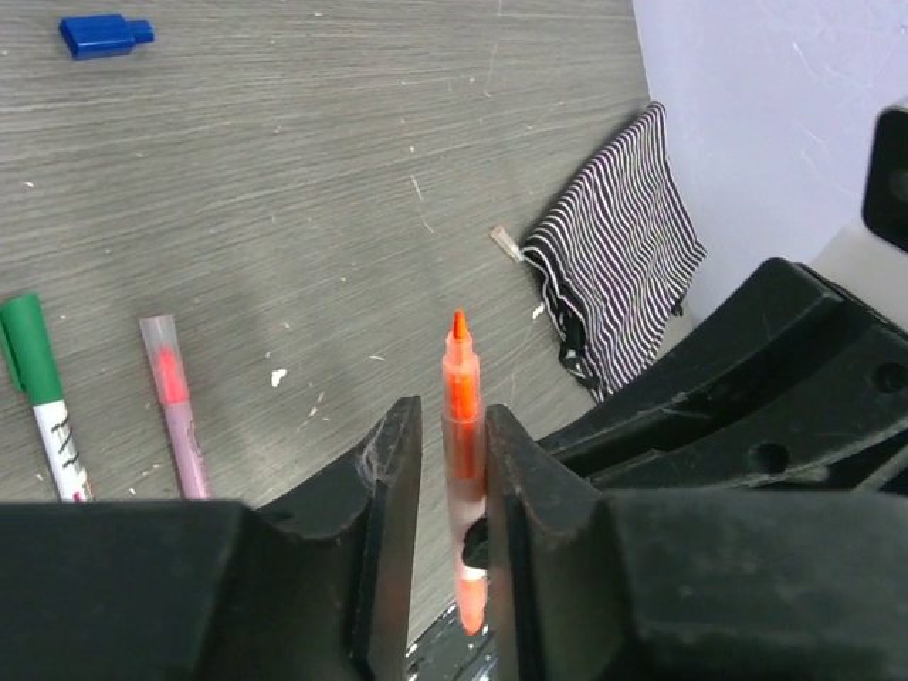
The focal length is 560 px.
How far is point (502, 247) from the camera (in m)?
0.418
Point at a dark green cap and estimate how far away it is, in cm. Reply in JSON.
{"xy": [23, 332], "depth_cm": 20.4}
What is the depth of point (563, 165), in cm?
48.0
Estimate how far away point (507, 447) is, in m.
0.106
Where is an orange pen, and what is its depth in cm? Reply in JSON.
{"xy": [464, 414], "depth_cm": 12.6}
